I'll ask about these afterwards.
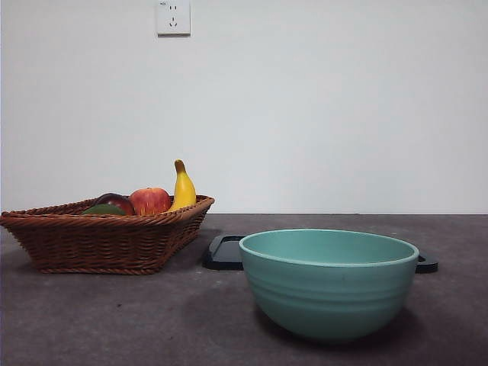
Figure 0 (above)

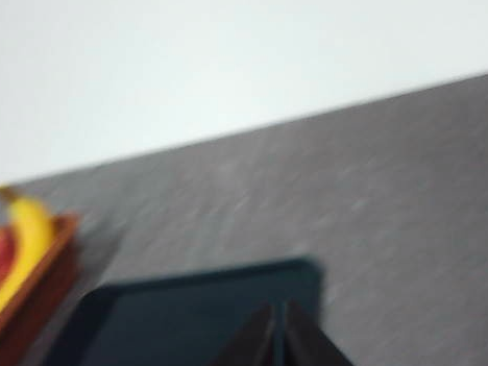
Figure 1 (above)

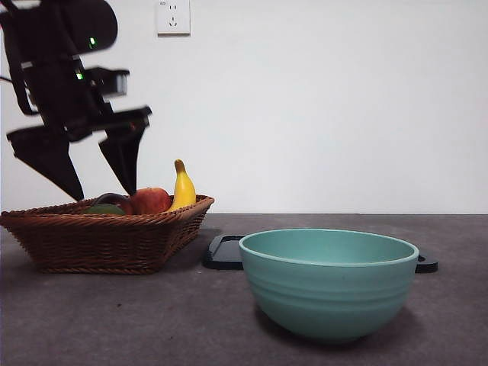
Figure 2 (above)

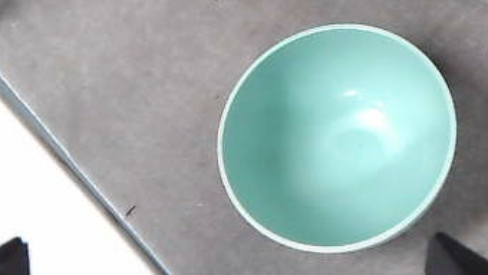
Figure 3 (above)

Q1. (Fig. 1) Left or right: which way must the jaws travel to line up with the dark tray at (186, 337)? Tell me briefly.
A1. Left, judging by the image.

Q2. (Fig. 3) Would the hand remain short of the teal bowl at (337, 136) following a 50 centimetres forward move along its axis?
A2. no

